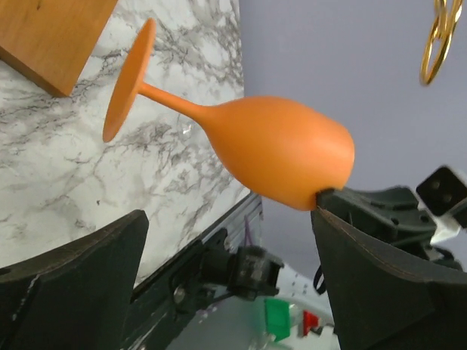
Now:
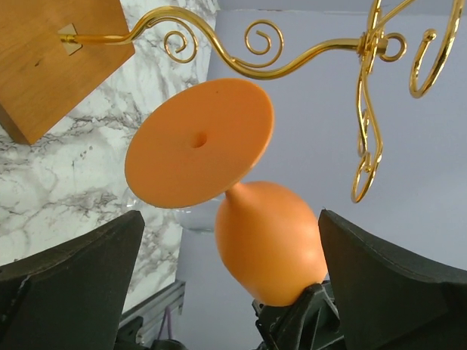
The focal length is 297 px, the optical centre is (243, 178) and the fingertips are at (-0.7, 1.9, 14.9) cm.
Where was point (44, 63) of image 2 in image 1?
[45, 3]
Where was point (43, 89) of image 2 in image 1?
[57, 34]
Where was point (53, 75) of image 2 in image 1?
[60, 15]
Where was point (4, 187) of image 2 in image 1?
[63, 141]
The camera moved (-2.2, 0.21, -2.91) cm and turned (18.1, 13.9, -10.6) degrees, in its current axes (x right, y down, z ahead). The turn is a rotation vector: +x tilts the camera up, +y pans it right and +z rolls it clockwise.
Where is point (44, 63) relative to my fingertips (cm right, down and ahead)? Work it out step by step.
Same point in image 1: (45, 3)
Lens distortion: small
Without the rotation = (45, 3) rotated by (-18.1, -13.9, 10.6) degrees = (-5, 53)
Disparity in x = -5 - 44 = -49 px
Pixels from centre = -5 - 243 = -248 px
Depth = (focal length × move right - pixels from centre × move ahead) / disparity = (297 × (-2.2) - (-248) × (-2.91)) / (-49) = (-653.4 - 721.68) / (-49) = -1375.08 / (-49) = 28.1 cm
Right of the camera ≈ -19.0 cm
Down from the camera ≈ -11.0 cm
Offset = (right, down, depth) - fingertips = (-19.0, -11.0, 28.1) - (-0.7, 1.9, 14.9) = (-18.3, -12.9, 13.2) cm
Is that point where the fingertips would close? no
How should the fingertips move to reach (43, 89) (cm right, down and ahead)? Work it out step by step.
Same point in image 1: (57, 34)
Lens distortion: small
Without the rotation = (57, 34) rotated by (-18.1, -13.9, 10.6) degrees = (-4, 83)
Disparity in x = -4 - 43 = -47 px
Pixels from centre = -4 - 243 = -247 px
Depth = (focal length × move right - pixels from centre × move ahead) / disparity = (297 × (-2.2) - (-247) × (-2.91)) / (-47) = (-653.4 - 718.77) / (-47) = -1372.17 / (-47) = 29.2 cm
Right of the camera ≈ -20.0 cm
Down from the camera ≈ -8.8 cm
Offset = (right, down, depth) - fingertips = (-20.0, -8.8, 29.2) - (-0.7, 1.9, 14.9) = (-19.3, -10.7, 14.3) cm
Is that point where the fingertips would close? no
